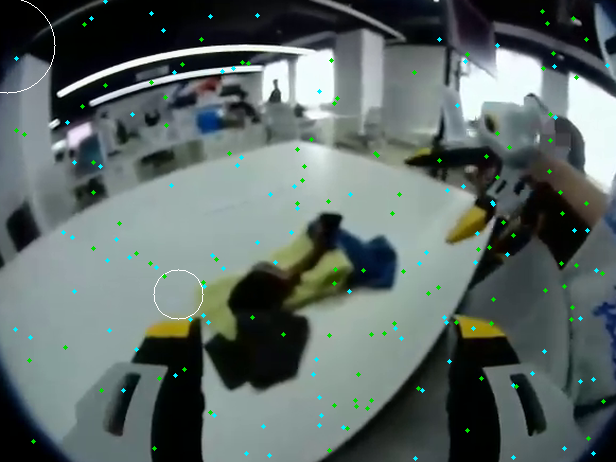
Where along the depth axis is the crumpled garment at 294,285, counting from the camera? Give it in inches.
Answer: about 13 inches
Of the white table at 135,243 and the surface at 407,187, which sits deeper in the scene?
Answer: the surface at 407,187
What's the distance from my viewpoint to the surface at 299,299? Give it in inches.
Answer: about 13 inches
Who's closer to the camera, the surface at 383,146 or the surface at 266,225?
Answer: the surface at 266,225
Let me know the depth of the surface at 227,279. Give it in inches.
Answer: about 15 inches
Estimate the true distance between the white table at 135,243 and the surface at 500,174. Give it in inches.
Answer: about 29 inches
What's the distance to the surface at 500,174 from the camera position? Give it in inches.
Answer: about 7 inches
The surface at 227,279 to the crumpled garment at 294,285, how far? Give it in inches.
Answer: about 5 inches
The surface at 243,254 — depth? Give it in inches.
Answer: about 17 inches
